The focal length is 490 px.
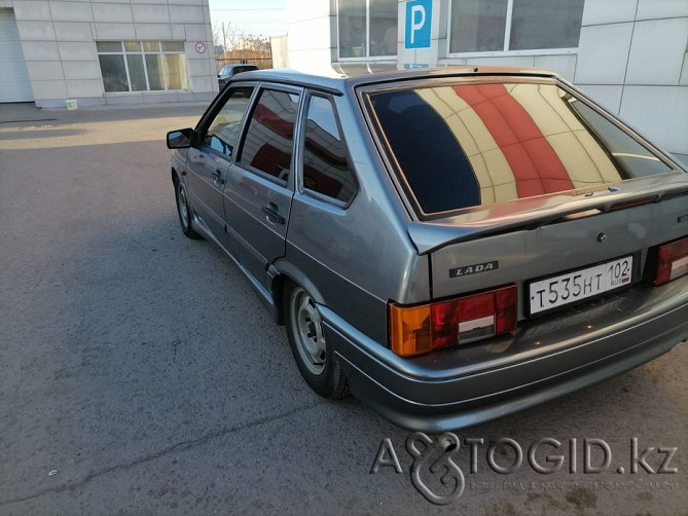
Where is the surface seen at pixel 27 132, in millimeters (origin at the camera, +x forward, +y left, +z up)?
(14483, 9397, 3738)

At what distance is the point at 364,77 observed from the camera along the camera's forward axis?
2471mm

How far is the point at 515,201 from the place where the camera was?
2.11 metres

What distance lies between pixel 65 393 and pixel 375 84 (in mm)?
2502

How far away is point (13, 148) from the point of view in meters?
11.7

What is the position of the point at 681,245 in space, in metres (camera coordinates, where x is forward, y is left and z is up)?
(2.41, -1.67, 0.06)

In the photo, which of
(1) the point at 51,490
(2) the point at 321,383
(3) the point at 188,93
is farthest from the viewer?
(3) the point at 188,93

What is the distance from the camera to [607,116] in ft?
9.29

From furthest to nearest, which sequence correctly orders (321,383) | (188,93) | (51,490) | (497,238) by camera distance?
1. (188,93)
2. (321,383)
3. (51,490)
4. (497,238)

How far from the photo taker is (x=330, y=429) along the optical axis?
8.46 ft

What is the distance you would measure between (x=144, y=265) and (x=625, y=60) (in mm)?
6720

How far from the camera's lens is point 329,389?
2662mm

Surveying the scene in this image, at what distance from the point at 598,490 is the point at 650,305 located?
2.84ft

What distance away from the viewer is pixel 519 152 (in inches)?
92.9

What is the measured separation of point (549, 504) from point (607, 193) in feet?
4.49

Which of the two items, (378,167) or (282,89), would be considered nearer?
(378,167)

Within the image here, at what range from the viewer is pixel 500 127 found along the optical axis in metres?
2.43

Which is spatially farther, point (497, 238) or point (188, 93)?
point (188, 93)

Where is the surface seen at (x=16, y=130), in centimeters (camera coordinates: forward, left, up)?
(1494, 1001, 392)

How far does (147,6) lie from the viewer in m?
21.4

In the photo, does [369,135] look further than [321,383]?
No

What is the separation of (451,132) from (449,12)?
29.3 ft
